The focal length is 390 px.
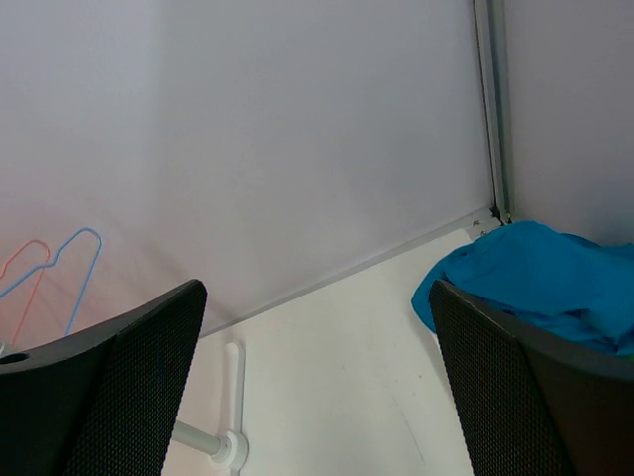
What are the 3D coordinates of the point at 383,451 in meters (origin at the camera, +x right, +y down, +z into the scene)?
(0.084, 0.284, 0.518)

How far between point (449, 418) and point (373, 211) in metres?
0.340

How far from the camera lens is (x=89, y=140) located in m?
0.494

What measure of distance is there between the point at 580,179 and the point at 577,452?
51.1 centimetres

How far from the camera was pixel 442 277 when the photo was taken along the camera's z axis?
0.537 m

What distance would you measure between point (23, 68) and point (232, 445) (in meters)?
0.559

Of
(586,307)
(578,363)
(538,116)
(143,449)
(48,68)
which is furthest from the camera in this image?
(538,116)

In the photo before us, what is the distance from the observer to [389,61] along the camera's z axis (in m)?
0.510

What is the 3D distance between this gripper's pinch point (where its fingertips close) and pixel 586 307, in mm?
327

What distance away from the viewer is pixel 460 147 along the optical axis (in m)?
0.623

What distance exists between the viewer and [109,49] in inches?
17.07

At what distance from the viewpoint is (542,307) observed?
0.383 meters

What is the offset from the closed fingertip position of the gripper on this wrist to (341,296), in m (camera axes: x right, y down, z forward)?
(0.037, 0.084, 0.566)

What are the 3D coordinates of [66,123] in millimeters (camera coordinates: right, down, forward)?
(-316, -146, 474)

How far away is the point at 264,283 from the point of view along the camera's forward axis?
733 millimetres

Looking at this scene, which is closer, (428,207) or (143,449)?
(143,449)

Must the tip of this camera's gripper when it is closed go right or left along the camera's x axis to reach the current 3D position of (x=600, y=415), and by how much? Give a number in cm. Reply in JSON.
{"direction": "right", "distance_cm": 4.4}

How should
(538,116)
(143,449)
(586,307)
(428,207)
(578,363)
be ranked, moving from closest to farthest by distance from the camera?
(578,363) < (143,449) < (586,307) < (538,116) < (428,207)

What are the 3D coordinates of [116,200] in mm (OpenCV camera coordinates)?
(-297, -58, 557)

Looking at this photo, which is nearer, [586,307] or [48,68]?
[586,307]

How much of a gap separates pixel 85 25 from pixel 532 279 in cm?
54.7

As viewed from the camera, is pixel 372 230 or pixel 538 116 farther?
pixel 372 230

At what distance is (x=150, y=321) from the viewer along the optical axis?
0.104 metres

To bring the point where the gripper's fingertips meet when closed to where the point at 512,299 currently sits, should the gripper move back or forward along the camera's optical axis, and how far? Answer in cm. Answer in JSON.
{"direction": "forward", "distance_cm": 25.6}

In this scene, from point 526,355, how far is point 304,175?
1.760ft

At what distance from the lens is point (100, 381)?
0.266 ft

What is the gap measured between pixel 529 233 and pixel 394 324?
279mm
